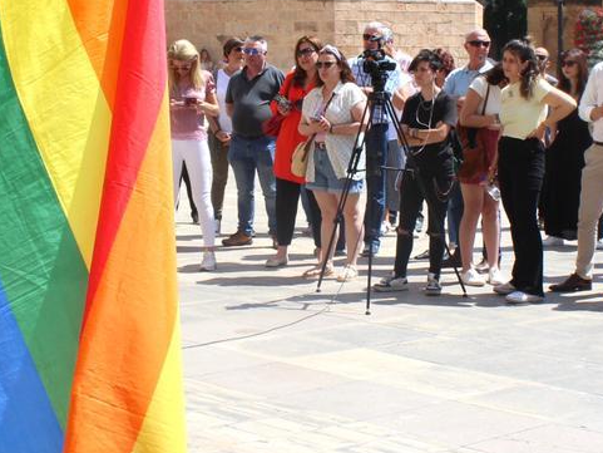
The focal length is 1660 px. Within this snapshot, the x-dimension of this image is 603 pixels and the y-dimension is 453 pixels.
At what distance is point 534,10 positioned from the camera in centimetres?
4369

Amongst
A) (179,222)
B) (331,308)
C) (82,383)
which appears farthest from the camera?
(179,222)

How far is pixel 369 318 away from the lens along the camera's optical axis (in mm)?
9455

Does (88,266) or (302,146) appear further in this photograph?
(302,146)

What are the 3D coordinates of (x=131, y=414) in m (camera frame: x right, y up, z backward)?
(-0.35, -0.38, -3.39)

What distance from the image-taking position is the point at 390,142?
11.9 meters

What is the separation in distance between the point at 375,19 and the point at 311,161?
1372 cm

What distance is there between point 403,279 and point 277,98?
5.83 feet

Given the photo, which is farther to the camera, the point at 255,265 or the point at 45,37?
the point at 255,265

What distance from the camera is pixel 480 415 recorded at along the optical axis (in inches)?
272

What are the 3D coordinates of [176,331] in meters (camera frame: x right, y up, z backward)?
(-0.26, -0.22, -3.47)

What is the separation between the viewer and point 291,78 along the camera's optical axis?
11588mm

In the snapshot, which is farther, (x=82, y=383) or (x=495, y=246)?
(x=495, y=246)

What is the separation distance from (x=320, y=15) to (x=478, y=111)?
13766mm

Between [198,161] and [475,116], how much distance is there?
2.40m

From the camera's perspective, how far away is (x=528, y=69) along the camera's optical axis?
1014cm

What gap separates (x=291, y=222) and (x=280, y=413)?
470 centimetres

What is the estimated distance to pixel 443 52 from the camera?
1193 cm

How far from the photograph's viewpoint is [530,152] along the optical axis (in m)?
10.1

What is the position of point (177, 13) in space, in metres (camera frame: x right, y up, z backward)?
(-1.88, 3.23, -25.16)

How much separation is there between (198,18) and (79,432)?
21.8m

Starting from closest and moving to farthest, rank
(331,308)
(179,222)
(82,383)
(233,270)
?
(82,383) < (331,308) < (233,270) < (179,222)

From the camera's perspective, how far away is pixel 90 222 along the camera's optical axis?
11.6 feet
